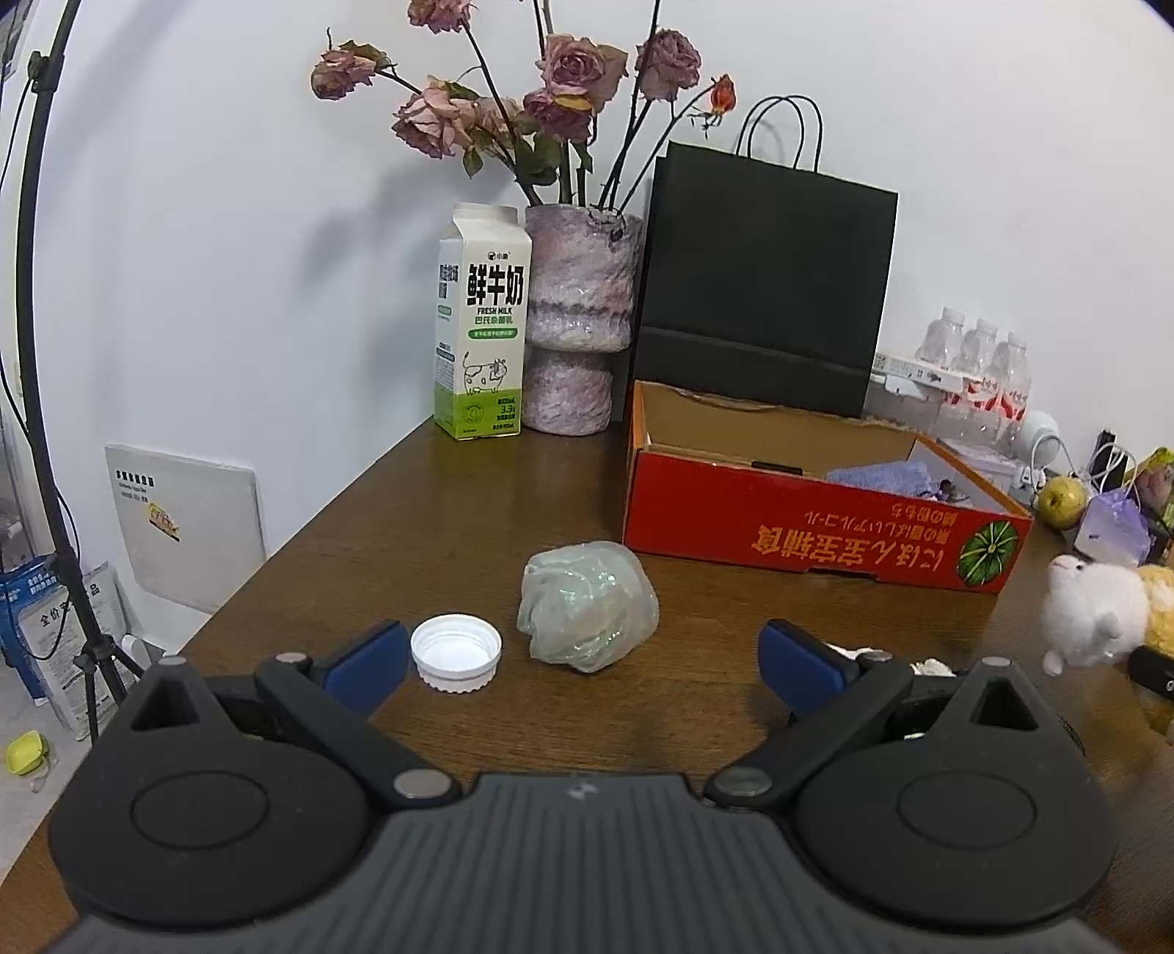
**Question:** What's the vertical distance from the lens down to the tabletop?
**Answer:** About 176 mm

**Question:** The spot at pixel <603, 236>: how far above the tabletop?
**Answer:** About 210 mm

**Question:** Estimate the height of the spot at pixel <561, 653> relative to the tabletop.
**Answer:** About 19 mm

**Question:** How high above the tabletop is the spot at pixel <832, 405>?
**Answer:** About 78 mm

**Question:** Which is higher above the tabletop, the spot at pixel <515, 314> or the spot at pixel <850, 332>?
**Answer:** The spot at pixel <850, 332>

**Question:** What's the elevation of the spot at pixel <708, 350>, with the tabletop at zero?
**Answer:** About 111 mm

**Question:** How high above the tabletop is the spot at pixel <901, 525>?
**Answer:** About 49 mm

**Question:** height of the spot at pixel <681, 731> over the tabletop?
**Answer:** About 0 mm

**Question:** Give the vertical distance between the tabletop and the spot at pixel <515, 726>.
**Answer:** About 0 mm

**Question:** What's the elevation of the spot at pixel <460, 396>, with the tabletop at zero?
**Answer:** About 46 mm

